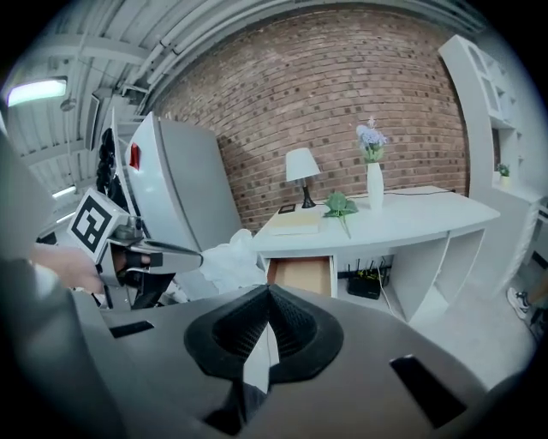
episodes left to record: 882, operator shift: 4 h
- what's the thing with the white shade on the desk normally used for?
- It's a lamp, used to light up the area around it.
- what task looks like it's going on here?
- It isn't clear, but the gripper is facing a white desk with an open drawer, so it may involve the desk or drawer.
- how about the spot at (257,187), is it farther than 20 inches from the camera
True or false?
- True.
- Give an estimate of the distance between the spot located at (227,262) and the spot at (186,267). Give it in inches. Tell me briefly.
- approx 2.5 inches
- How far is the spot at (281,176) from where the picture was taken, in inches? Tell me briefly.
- Roughly 38.0 inches.
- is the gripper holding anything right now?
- Nothing that I can see clearly.
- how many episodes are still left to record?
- 882 episodes
